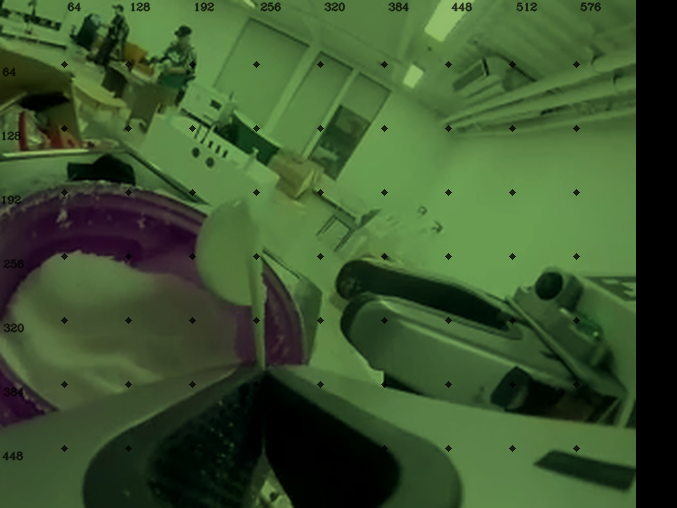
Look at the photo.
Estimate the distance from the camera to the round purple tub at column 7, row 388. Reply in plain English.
About 0.069 metres.

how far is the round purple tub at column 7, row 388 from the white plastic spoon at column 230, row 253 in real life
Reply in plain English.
0.097 metres or so.

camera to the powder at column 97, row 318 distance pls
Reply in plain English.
It's about 0.165 metres away.

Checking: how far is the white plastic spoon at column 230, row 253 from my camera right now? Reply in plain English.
Maybe 0.122 metres.

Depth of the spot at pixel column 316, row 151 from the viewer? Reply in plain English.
Maybe 5.062 metres.

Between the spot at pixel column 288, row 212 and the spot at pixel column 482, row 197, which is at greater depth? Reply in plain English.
The spot at pixel column 288, row 212, by depth.

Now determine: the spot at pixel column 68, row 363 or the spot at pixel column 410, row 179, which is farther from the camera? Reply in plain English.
I'd go with the spot at pixel column 410, row 179.

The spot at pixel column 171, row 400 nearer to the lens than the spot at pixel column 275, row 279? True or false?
true

